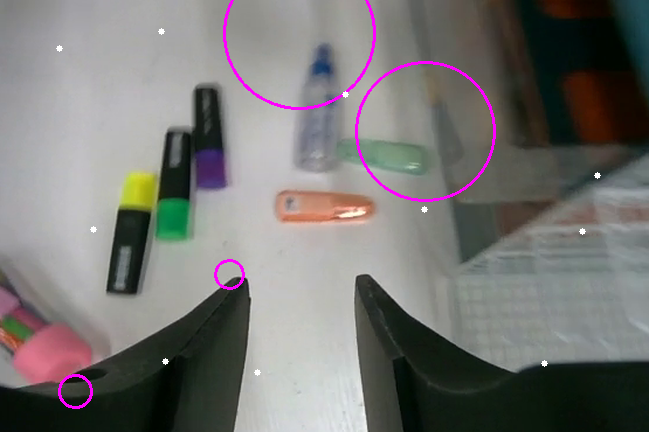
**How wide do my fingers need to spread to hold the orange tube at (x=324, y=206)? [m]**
0.027 metres

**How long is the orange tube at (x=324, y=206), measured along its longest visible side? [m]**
0.087 metres

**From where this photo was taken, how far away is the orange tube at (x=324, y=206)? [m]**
0.402 metres

